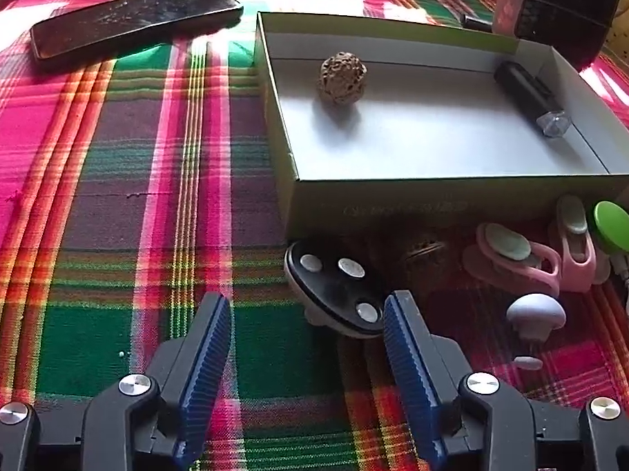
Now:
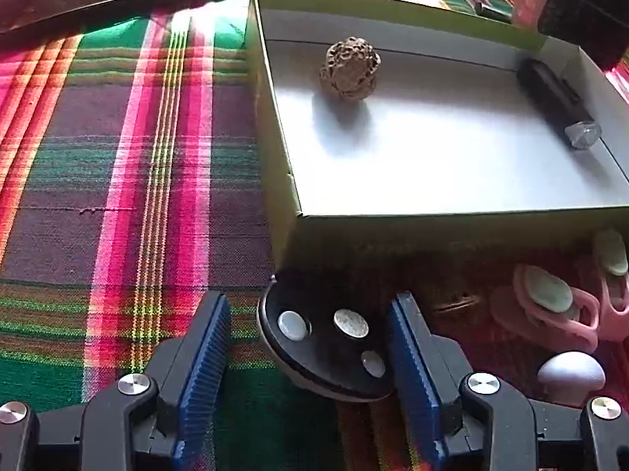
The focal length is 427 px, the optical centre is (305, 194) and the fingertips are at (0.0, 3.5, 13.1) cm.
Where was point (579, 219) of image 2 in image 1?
[541, 187]
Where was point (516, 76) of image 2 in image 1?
[494, 77]
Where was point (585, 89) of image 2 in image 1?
[558, 85]
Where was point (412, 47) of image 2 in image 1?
[400, 58]
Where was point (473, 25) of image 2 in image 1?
[454, 36]
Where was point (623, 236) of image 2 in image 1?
[584, 201]
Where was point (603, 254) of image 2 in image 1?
[564, 215]
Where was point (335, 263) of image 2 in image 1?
[330, 223]
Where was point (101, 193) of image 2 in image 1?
[143, 182]
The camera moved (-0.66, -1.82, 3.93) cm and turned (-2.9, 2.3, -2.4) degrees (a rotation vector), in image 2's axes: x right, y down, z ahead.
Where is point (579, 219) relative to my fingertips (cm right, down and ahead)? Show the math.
Same point in image 1: (541, 187)
Lens distortion: too large to triangulate
Depth ≈ 13.9 cm
Right of the camera ≈ 10.5 cm
Down from the camera ≈ 1.0 cm
Offset = (right, down, depth) - fingertips = (10.5, 1.0, 13.9) - (0.0, 3.5, 13.1) = (10.5, -2.5, 0.8) cm
Between the fingers? no
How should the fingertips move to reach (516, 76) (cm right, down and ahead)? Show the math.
Same point in image 1: (494, 77)
Lens distortion: too large to triangulate
Depth ≈ 25.6 cm
Right of the camera ≈ 14.3 cm
Down from the camera ≈ -7.9 cm
Offset = (right, down, depth) - fingertips = (14.3, -7.9, 25.6) - (0.0, 3.5, 13.1) = (14.3, -11.4, 12.5) cm
Between the fingers? no
